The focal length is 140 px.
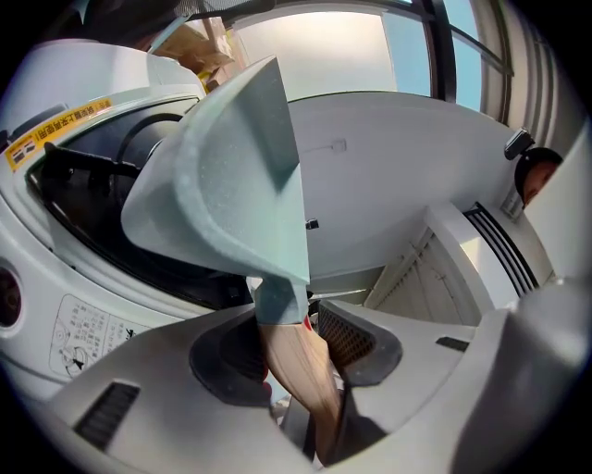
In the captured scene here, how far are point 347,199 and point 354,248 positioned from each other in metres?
0.835

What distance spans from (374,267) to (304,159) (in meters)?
2.163

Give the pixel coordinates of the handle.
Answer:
(299, 366)

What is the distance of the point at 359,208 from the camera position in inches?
52.32

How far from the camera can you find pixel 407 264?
2081mm

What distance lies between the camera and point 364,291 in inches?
152.33

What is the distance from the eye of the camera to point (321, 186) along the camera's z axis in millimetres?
1144

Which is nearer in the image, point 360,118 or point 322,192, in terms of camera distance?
point 360,118

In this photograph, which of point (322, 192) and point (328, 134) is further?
point (322, 192)

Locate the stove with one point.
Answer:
(83, 305)

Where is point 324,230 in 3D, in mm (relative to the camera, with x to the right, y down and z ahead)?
(321, -60, 1543)

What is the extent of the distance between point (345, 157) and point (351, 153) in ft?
0.202

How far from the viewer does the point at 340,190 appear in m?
1.176

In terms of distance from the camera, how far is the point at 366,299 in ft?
14.812

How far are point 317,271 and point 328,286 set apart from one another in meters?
1.397

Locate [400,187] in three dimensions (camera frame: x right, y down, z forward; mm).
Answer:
(1033, -479, 1141)

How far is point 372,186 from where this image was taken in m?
1.145

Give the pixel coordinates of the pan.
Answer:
(231, 176)

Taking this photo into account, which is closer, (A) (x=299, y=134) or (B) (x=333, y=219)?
(A) (x=299, y=134)

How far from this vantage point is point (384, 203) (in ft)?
4.199
